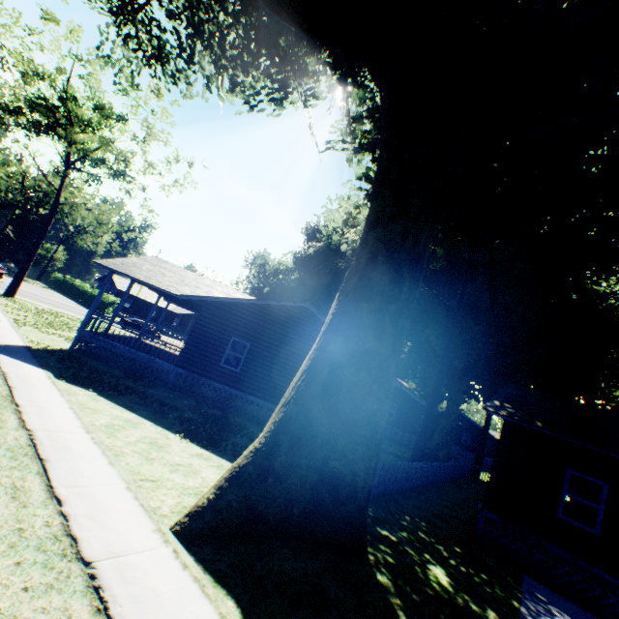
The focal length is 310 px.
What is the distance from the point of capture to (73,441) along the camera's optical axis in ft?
21.9

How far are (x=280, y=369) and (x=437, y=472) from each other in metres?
10.9

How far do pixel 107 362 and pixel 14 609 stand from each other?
14.4m

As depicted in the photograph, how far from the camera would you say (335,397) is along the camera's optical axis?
6.97 m

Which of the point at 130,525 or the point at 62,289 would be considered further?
the point at 62,289

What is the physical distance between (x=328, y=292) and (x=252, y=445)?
87.3 feet

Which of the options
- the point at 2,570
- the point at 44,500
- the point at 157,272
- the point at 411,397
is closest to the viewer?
the point at 2,570

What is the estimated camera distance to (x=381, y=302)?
758cm

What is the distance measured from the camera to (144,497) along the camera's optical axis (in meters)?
5.70

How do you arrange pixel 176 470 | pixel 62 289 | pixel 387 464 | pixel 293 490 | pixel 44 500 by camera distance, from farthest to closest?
1. pixel 62 289
2. pixel 387 464
3. pixel 176 470
4. pixel 293 490
5. pixel 44 500

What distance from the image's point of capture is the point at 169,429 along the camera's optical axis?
9914mm

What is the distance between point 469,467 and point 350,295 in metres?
26.7

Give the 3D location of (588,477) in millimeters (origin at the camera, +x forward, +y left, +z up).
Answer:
(10195, -9192, -5528)

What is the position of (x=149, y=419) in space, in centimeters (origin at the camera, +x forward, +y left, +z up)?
(1014, 524, -360)

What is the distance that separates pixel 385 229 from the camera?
825cm

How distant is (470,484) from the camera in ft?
78.4

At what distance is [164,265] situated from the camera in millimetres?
20156

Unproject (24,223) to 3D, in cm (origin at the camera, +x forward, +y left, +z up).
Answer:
(6072, 5588, 1679)

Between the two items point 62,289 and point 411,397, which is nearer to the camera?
point 411,397

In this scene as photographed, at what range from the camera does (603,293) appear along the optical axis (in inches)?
611

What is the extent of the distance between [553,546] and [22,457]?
47.9 feet

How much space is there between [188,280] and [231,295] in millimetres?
2780

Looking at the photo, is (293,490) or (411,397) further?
(411,397)
